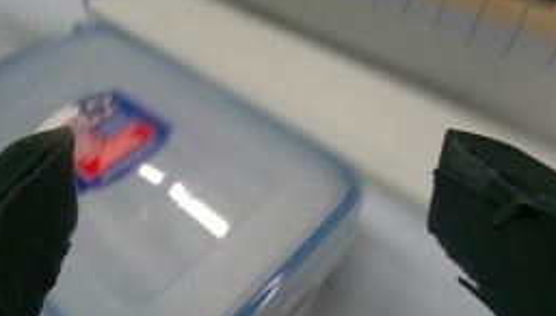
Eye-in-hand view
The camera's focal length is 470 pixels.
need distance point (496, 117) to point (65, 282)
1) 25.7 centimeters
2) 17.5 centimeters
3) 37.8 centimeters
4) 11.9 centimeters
1
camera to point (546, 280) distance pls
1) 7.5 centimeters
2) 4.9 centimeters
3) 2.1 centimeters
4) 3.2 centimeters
1
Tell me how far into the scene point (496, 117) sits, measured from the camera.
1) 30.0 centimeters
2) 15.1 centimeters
1
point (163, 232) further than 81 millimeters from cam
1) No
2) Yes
2
